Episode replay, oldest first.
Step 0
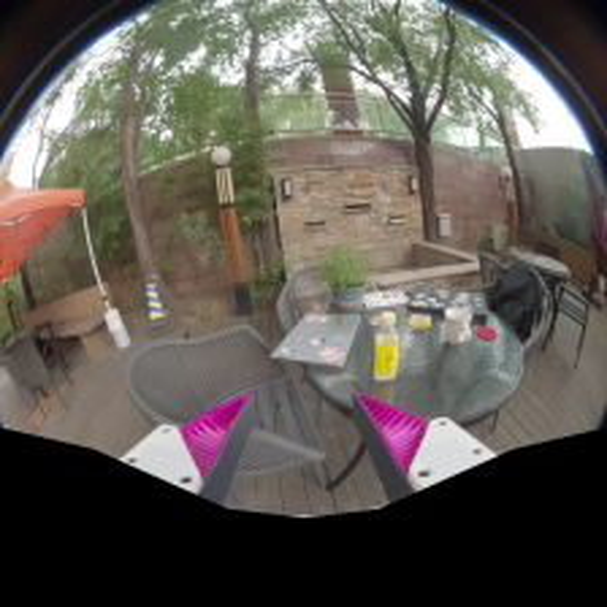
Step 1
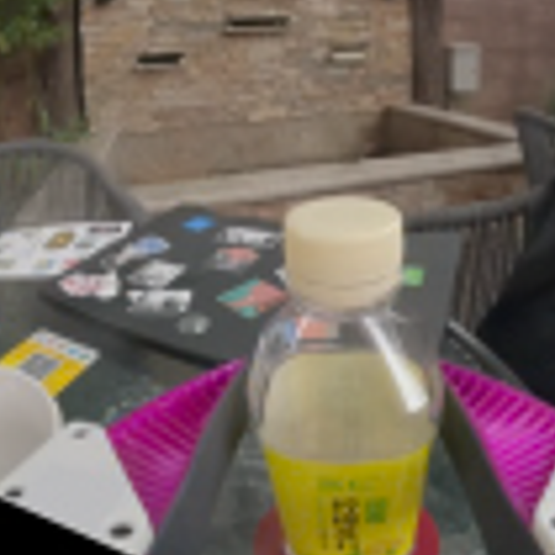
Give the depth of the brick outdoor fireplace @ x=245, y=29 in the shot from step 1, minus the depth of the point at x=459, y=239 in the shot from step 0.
-0.83 metres
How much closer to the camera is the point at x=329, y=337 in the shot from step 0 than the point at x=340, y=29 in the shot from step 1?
2.34 metres
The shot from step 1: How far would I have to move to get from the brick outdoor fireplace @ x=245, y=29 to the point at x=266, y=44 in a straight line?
0.20 metres
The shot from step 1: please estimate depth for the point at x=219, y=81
3.07 metres
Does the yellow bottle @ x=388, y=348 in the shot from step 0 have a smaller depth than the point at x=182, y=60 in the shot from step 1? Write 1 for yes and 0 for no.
1
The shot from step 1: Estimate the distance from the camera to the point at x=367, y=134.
3.49 metres
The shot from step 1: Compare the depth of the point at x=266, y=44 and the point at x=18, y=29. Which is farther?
the point at x=266, y=44
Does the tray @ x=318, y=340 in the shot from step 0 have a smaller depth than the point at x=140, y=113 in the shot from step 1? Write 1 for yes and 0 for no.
1
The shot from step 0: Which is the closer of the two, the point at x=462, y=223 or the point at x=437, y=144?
the point at x=437, y=144
